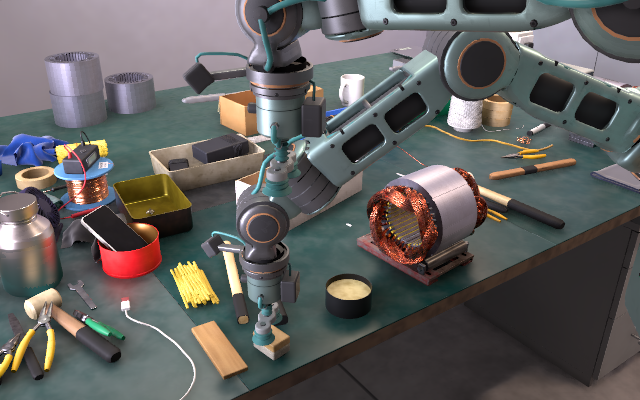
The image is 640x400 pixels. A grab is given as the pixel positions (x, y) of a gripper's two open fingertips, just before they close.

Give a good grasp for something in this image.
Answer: [[199, 356], [236, 342]]

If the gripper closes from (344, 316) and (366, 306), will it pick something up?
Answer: No

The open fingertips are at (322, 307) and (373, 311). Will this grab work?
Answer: Yes

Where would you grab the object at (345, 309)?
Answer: [[322, 309], [375, 311]]

